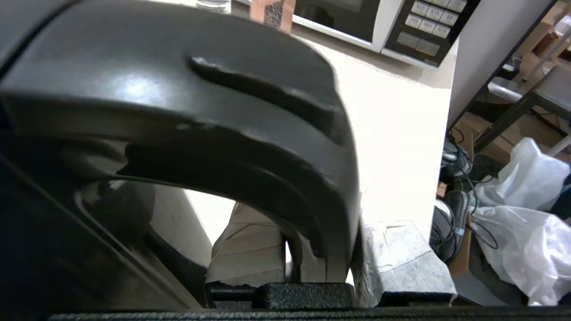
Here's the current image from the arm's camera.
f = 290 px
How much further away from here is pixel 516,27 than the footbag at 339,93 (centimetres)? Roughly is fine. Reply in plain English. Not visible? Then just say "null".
null
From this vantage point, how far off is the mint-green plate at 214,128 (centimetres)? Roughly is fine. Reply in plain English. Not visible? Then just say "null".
null
